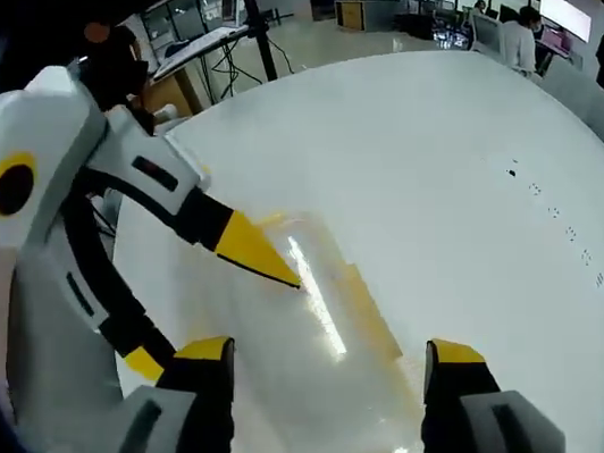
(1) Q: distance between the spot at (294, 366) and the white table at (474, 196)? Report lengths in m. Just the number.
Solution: 0.263
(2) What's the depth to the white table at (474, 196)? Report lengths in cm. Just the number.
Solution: 22.6
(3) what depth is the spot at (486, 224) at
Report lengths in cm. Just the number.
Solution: 20.5
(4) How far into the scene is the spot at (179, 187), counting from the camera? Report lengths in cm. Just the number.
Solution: 9.6
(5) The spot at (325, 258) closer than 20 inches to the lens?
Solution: yes
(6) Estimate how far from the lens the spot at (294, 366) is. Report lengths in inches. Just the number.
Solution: 7.0
